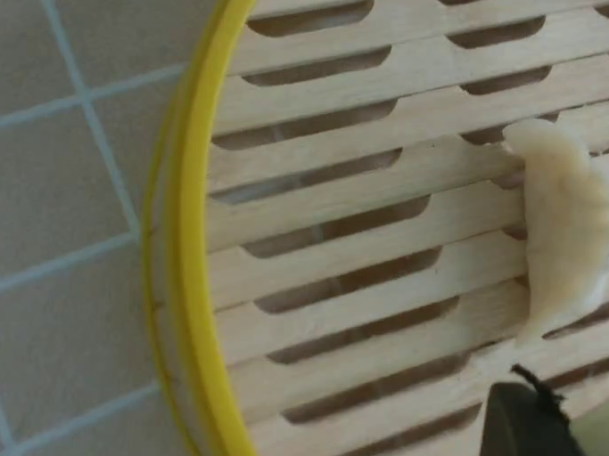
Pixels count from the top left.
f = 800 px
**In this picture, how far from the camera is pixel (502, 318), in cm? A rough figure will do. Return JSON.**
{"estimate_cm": 22}

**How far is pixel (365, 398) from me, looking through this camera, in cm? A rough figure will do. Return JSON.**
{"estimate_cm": 21}

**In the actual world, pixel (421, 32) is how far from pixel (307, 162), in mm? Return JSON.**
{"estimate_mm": 51}

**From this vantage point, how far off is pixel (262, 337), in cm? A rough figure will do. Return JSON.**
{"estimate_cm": 20}

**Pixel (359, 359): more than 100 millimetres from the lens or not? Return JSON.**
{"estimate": true}

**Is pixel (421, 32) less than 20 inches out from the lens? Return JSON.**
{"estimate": true}

